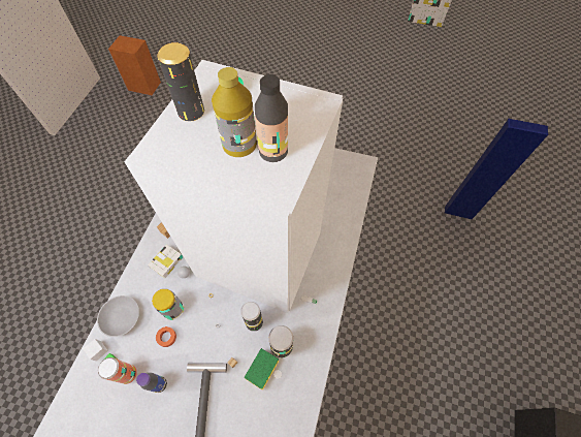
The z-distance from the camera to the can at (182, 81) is 613 millimetres.
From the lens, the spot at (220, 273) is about 1011 millimetres away.
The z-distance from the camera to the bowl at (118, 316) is 1077 millimetres.
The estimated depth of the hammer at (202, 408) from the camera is 936 millimetres.
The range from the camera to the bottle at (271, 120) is 560 millimetres.
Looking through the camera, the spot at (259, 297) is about 1063 millimetres away.
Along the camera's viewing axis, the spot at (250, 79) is 758 millimetres out.
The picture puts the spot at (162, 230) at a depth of 1187 millimetres.
